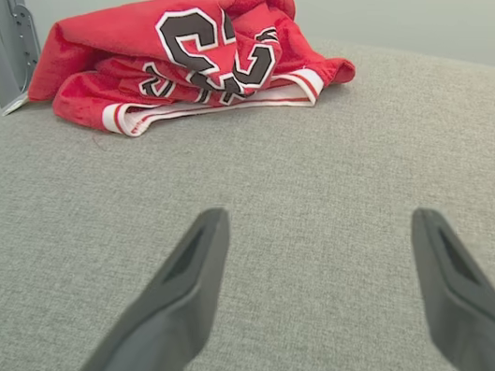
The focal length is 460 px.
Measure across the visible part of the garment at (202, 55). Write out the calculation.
True size ~ 22.0 cm
Edges: (30, 86), (305, 38)
Size in pixels = sqrt((305 - 30)**2 + (86 - 38)**2) = 279 px
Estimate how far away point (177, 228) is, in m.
0.261
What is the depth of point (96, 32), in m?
0.312
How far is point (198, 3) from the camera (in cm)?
32.1
